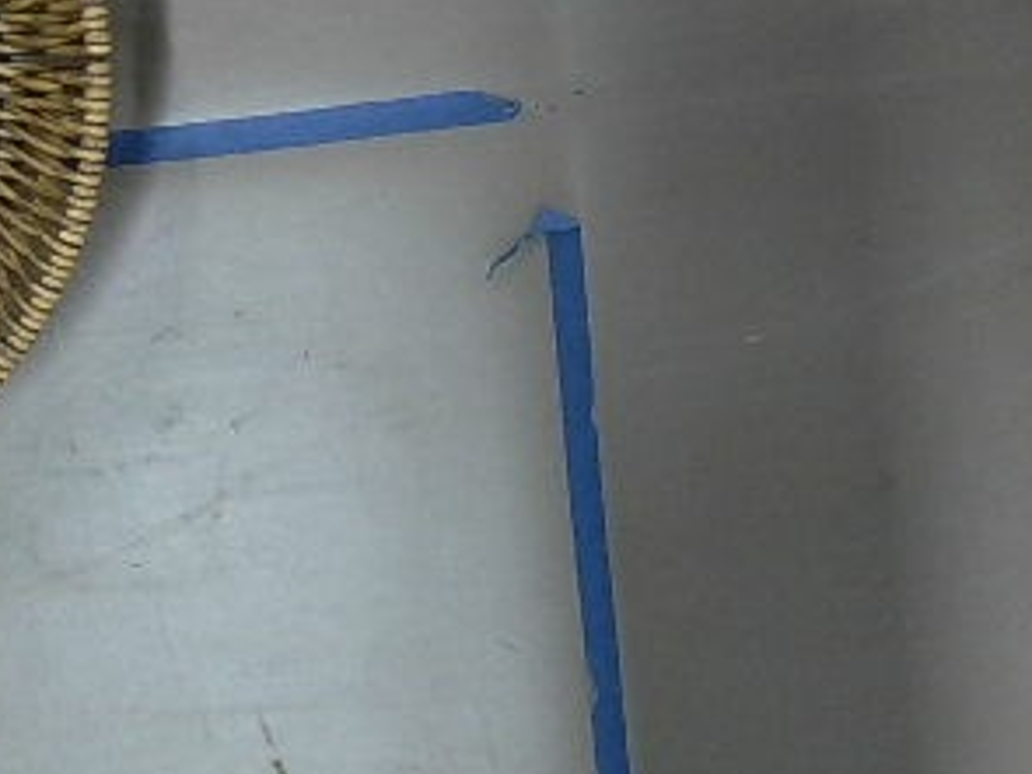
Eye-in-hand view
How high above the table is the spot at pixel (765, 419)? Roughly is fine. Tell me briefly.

It's 0 millimeters up.

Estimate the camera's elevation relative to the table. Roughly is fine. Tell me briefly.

The camera is at 460 millimeters.

